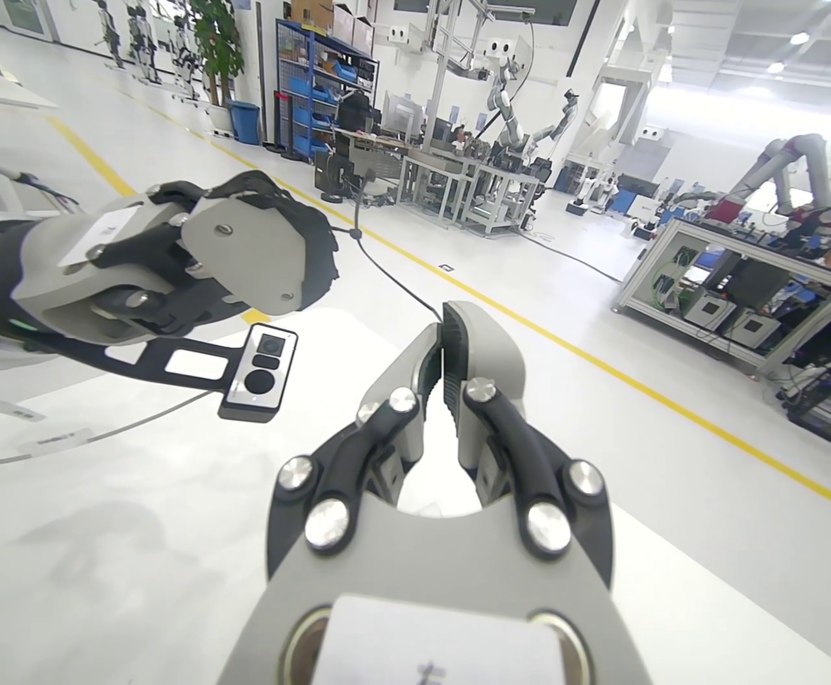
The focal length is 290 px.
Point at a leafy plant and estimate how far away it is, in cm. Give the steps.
Pixel: (215, 24)
Endpoints: (201, 54), (240, 45)
Apparent span = √((240 − 201)² + (54 − 45)²) = 40 px
Real span ≈ 52.5 cm
Distance from the camera = focal length × real span ÷ apparent span = 290 × 52.5 ÷ 40 = 380.6 cm
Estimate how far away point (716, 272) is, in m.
2.660
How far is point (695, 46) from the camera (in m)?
4.551
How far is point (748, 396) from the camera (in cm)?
213.0
